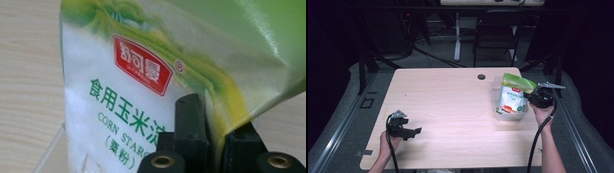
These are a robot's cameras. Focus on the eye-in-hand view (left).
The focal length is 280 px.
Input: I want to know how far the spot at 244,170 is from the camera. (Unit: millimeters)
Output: 75 mm
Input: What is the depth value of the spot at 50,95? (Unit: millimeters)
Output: 328 mm
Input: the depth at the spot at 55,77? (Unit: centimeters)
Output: 34.7 cm
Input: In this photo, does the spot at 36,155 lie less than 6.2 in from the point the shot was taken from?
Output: no
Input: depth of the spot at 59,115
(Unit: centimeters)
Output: 30.5 cm
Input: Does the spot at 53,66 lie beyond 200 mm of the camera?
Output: yes
